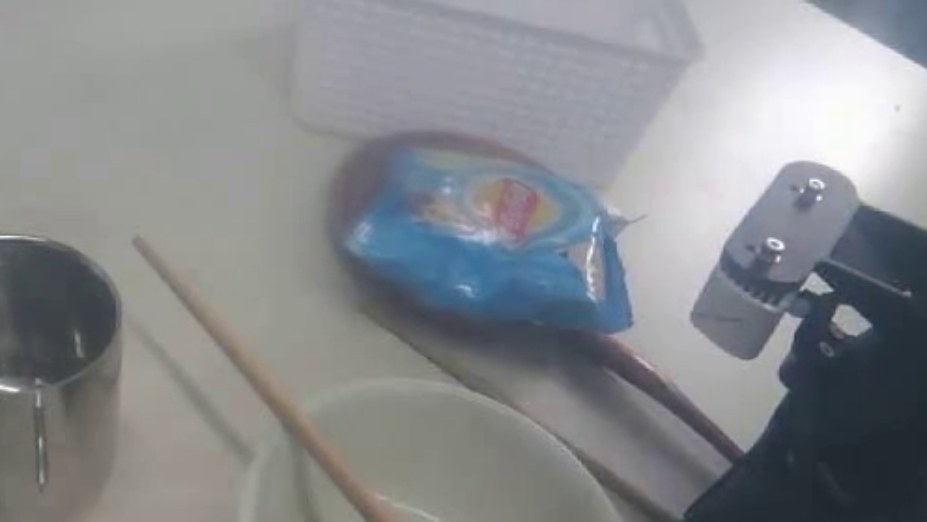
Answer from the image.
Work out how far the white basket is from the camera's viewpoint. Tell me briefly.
Depth: 19.8 inches.

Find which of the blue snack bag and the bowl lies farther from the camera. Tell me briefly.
The blue snack bag lies farther out.

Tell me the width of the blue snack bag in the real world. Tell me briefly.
4.9 inches

